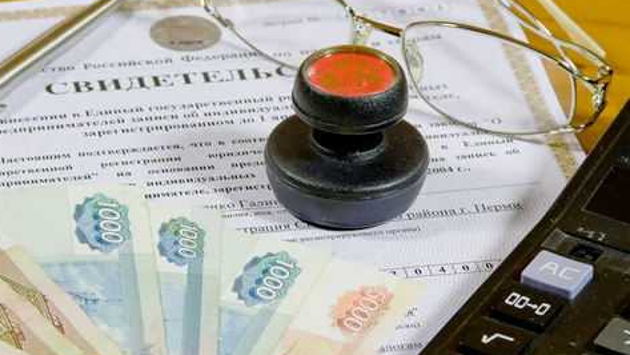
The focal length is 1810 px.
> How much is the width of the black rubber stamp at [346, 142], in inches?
1.7 inches
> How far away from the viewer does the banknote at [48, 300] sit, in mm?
469 millimetres
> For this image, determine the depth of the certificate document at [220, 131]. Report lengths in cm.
54.1 centimetres
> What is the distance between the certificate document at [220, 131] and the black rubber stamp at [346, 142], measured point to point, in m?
0.065 metres
